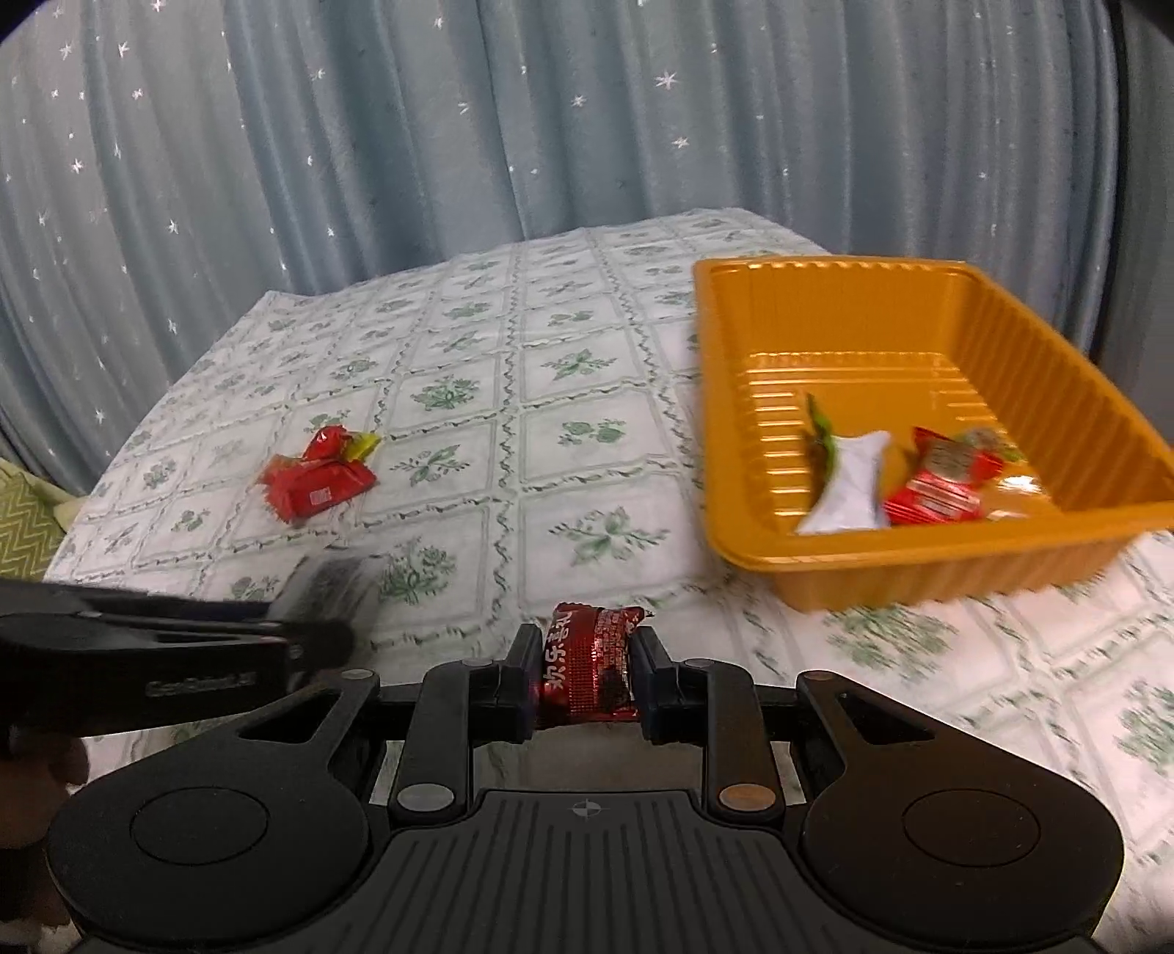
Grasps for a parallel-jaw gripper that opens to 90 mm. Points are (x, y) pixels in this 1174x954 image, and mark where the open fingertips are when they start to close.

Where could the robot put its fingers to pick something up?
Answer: [[259, 502], [367, 445]]

